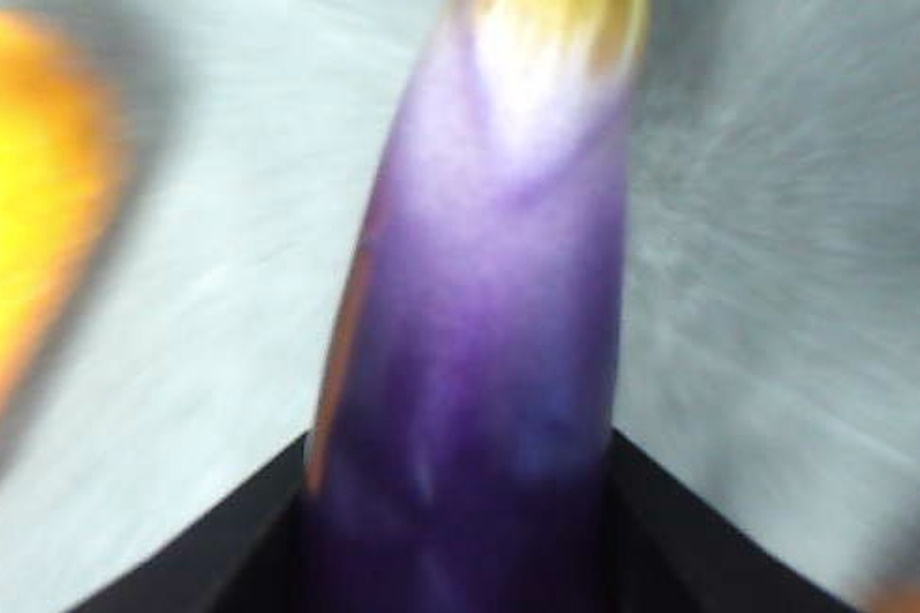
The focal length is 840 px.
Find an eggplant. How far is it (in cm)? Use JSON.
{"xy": [474, 370], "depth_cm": 8.0}
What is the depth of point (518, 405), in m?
0.08
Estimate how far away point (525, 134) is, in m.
0.08
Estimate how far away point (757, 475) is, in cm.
15.1
